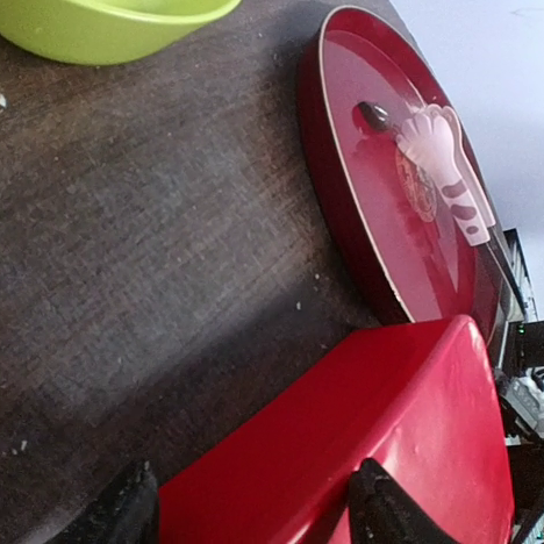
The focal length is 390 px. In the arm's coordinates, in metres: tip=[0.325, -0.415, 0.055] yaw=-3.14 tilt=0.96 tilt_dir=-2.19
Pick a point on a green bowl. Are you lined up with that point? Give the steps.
Green bowl: pixel (92, 26)
Spot straight below the gripper: (254, 478)
Offset right in the picture ≈ -0.062 m
Offset up in the picture ≈ 0.116 m
Picture right, in the arm's axes = (cos(yaw), sin(yaw)) = (cos(-3.14), sin(-3.14)) = (-1.000, -0.002)
Picture up, in the arm's axes = (-sin(yaw), cos(yaw)) = (0.002, -1.000)
Move = offset right × picture right + offset up × picture up = -0.062 × (-1.000, -0.002) + 0.116 × (0.002, -1.000) = (0.062, -0.116) m
Goal = tip + move = (0.325, -0.415) + (0.062, -0.116) = (0.387, -0.531) m
Length of the move = √(0.062² + (-0.116)²) = 0.132 m
Lined up (within 0.02 m)? 0.132 ≥ 0.02, so no
